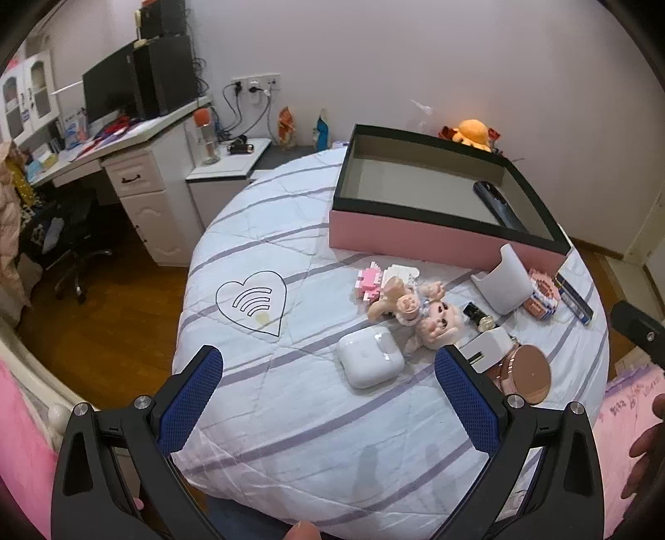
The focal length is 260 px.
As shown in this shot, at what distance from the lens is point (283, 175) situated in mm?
357

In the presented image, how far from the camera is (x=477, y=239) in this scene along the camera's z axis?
21.7cm

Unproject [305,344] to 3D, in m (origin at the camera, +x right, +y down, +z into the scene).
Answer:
(-0.016, 0.055, 0.190)

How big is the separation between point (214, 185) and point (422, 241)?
3.238 ft

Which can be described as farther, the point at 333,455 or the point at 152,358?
the point at 152,358

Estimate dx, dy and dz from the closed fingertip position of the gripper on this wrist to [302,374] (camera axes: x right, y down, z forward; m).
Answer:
(-0.017, 0.038, 0.044)

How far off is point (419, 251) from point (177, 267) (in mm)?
1293

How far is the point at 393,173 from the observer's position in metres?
0.361

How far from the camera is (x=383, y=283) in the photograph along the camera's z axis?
20.5 cm

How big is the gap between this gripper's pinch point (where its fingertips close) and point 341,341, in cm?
5.3

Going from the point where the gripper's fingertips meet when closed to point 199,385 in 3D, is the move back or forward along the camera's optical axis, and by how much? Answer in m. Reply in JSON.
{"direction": "back", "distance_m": 0.047}

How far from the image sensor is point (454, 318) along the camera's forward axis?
177mm

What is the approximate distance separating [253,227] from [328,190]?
0.116 m

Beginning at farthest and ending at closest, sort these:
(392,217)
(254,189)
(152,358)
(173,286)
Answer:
(173,286), (152,358), (254,189), (392,217)

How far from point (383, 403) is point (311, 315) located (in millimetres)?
90

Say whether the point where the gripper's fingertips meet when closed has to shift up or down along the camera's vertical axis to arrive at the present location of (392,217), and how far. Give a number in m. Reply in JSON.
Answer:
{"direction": "up", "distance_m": 0.085}

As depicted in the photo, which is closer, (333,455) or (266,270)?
(333,455)

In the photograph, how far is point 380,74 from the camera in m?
0.867

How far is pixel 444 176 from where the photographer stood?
0.368 meters

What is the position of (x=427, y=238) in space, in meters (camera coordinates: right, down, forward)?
(0.097, -0.033, 0.230)

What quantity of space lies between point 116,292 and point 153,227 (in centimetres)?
51.0

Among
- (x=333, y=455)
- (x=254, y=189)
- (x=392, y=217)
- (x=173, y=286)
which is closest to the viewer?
(x=333, y=455)

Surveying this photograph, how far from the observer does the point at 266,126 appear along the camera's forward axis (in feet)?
3.658

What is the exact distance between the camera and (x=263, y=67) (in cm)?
87.7

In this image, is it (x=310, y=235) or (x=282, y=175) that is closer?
(x=310, y=235)

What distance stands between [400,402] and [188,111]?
48.48 inches

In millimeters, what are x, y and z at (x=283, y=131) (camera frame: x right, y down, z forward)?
(-195, -650, 1034)
